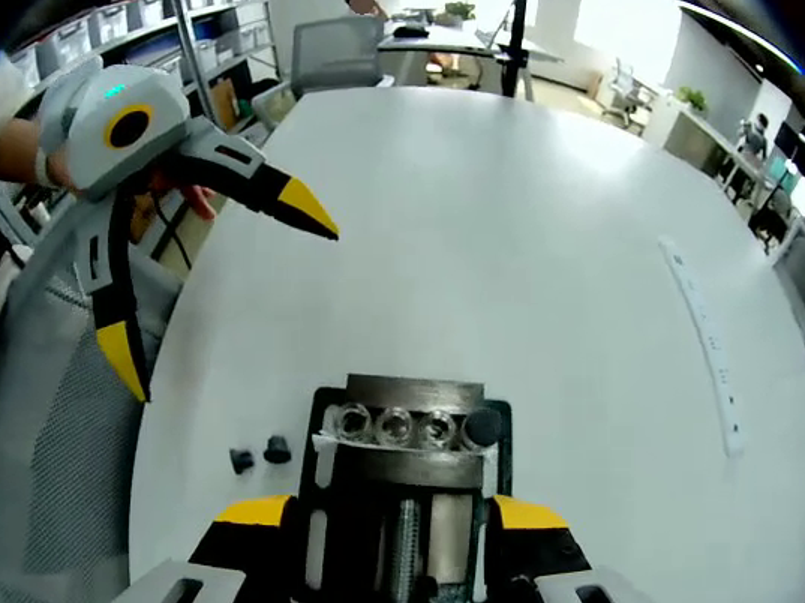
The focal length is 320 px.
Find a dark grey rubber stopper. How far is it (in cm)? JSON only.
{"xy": [484, 423], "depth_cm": 14.8}
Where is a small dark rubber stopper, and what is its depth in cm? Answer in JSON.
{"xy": [278, 450], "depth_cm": 19.3}
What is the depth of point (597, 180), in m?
0.356
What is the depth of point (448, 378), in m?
0.228
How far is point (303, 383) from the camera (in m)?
0.230
